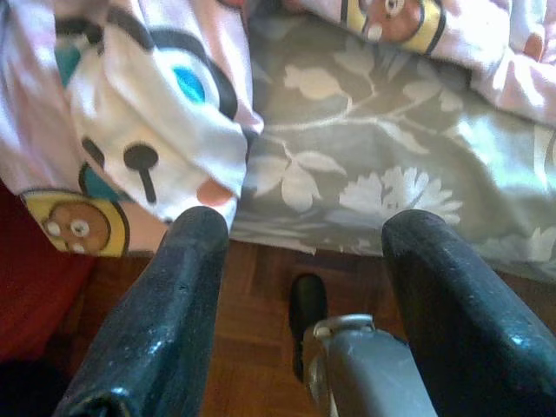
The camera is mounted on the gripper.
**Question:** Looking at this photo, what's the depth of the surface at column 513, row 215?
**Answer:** Its depth is about 278 mm.

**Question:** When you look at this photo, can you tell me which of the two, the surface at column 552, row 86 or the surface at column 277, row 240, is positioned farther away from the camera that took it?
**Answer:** I think the surface at column 277, row 240.

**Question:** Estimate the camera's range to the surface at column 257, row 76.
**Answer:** About 253 mm.

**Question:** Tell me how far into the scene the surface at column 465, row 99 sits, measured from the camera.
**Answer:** Its depth is about 255 mm.

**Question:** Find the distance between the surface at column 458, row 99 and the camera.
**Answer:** Depth: 255 mm.

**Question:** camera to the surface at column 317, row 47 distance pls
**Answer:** Somewhere near 255 mm.

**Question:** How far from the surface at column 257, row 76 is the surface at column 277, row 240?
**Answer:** Close to 182 mm.

